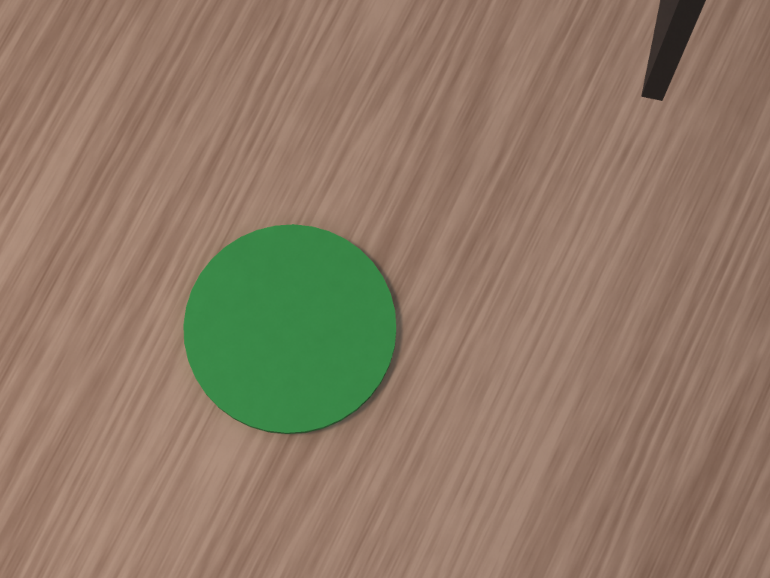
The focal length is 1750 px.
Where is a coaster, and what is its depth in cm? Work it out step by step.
Location: (289, 329)
Opposite edges: (183, 329), (395, 329)
Apparent size = 395 - 183 = 212 px
Physical size: about 8.7 cm
Depth = focal length * physical size / apparent size = 1750 * 8.7 / 212 = 71.8 cm
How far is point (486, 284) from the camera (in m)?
0.729
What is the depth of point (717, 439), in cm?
71.3
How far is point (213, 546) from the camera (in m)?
0.704
